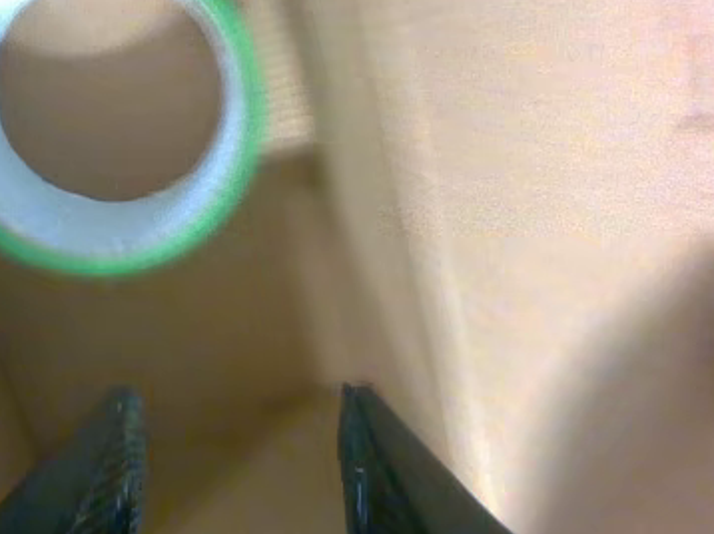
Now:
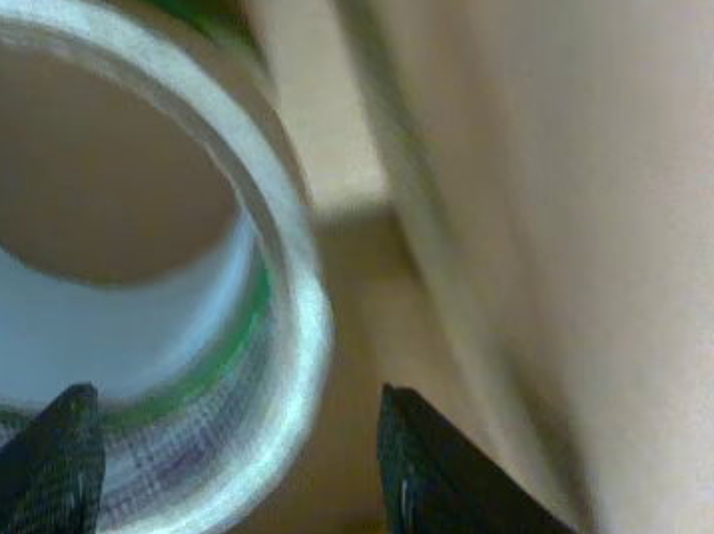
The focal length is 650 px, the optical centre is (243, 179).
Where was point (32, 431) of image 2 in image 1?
on the gripper
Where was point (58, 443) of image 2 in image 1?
on the gripper
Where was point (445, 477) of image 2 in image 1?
on the gripper
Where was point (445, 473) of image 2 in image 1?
on the gripper
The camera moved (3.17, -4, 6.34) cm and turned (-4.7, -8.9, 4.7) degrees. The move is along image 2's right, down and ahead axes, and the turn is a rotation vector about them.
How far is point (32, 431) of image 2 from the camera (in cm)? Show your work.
Match in image 1: it moves with the camera, so can't triangulate
Depth ~ 7.6 cm
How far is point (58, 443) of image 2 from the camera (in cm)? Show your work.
Match in image 1: it moves with the camera, so can't triangulate
Depth ~ 7.3 cm
